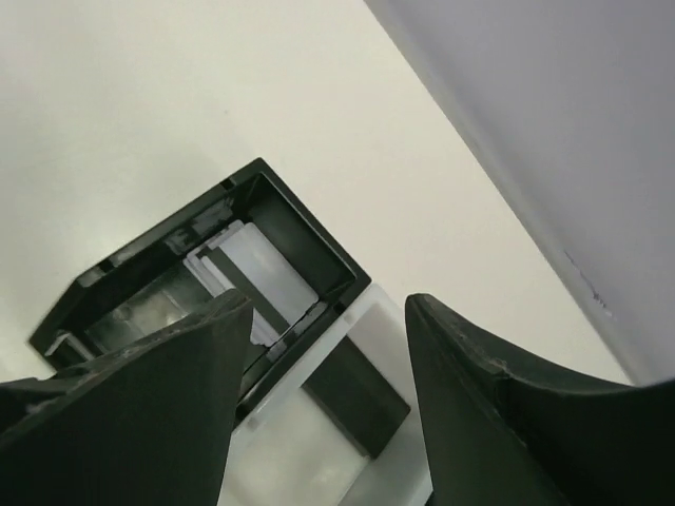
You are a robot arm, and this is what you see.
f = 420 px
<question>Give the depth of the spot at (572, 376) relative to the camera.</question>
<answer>Around 2.9 inches</answer>
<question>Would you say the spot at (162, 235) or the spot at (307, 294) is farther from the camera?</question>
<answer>The spot at (307, 294)</answer>
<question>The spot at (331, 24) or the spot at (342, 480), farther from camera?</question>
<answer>The spot at (331, 24)</answer>
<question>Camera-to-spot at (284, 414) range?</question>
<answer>Around 12.3 inches</answer>
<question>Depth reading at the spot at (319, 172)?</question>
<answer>Around 15.7 inches</answer>
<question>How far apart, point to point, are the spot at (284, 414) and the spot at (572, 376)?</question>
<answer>Around 10.8 inches</answer>
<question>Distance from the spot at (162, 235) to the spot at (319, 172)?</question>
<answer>Around 7.4 inches</answer>
